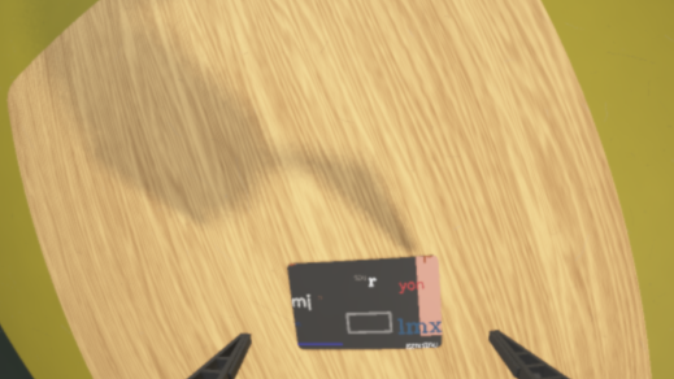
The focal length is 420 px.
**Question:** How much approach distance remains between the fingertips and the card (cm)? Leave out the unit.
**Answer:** 6.6

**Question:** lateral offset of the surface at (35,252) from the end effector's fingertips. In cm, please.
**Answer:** left by 27.9

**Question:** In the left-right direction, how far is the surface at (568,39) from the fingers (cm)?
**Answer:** right by 11.1

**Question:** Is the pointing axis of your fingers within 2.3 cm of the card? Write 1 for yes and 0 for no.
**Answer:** 1

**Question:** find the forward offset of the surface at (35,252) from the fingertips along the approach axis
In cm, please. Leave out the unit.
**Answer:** 12.6

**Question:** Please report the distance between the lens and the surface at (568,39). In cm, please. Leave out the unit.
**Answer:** 18.9

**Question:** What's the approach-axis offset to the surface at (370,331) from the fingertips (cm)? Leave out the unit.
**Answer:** 6.5

